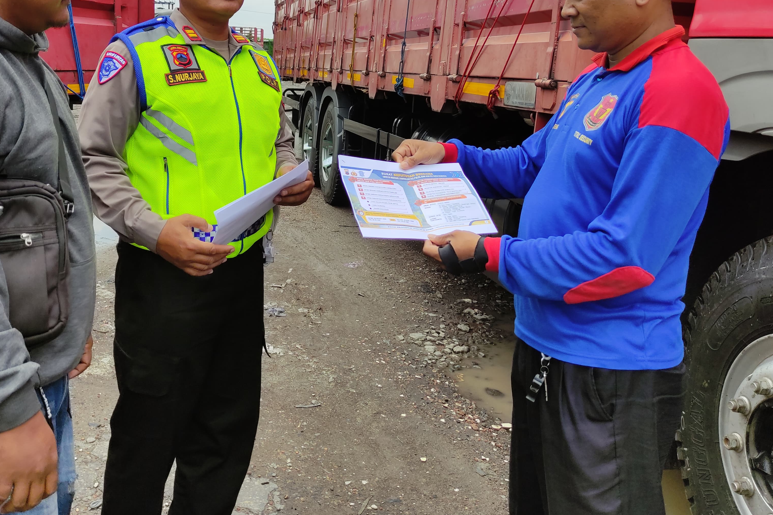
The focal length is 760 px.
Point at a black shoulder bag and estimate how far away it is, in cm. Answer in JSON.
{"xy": [34, 242], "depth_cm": 114.8}
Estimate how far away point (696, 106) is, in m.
1.263
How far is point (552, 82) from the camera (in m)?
2.428
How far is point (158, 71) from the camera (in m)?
1.664
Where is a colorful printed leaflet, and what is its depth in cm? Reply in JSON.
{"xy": [411, 199], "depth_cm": 165.2}
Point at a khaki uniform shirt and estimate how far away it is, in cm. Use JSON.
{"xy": [114, 135], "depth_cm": 165.0}
